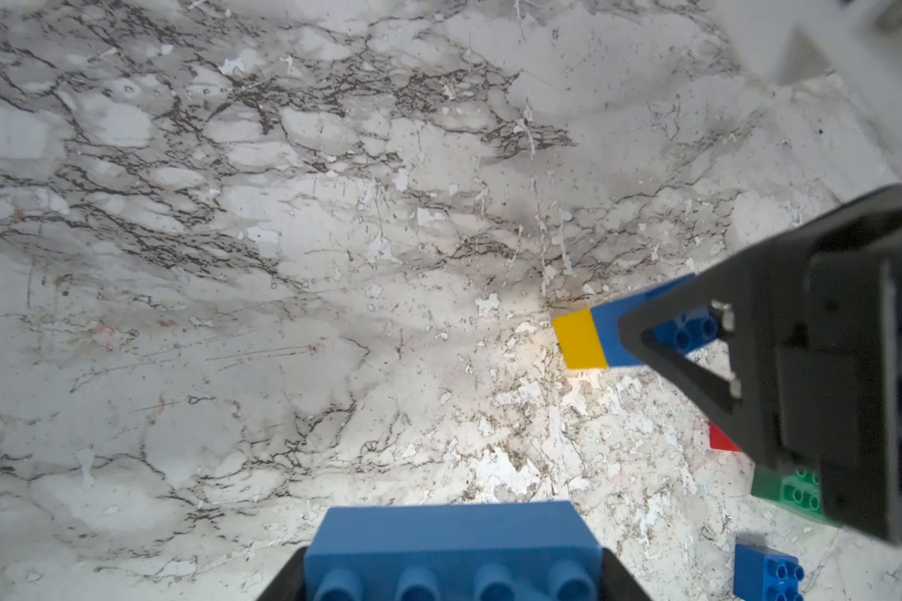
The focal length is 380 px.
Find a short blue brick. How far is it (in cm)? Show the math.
Pixel: (449, 592)
Edges: (307, 598), (597, 590)
Size in the image = √((597 − 307)² + (598 − 590)²) = 290 px
Real size ≈ 5.0 cm
Depth = focal length × real size ÷ size in the image = 380 × 5.0 ÷ 290 = 6.6 cm
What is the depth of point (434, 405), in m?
0.216
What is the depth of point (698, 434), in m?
0.266
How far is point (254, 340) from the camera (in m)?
0.194
